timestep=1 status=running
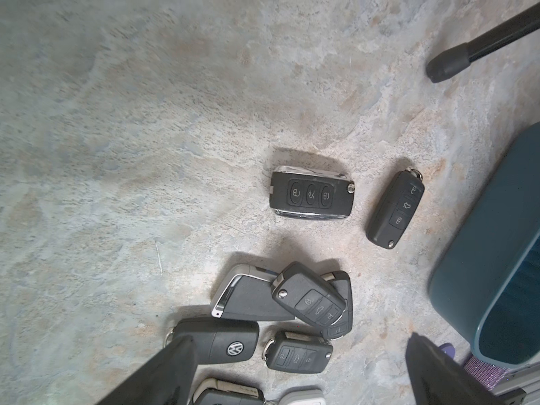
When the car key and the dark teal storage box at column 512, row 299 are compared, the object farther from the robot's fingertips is the dark teal storage box.
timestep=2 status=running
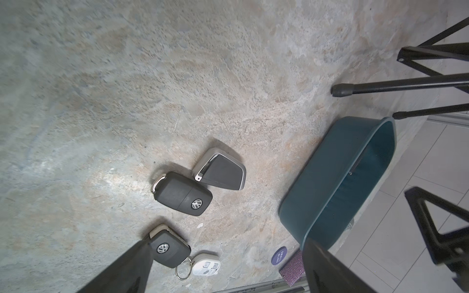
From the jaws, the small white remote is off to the left as seen in the photo.
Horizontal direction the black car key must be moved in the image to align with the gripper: right.
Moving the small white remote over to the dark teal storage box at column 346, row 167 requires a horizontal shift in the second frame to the right.
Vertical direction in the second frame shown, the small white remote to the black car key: up.
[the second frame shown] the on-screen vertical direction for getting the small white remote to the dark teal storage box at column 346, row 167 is up
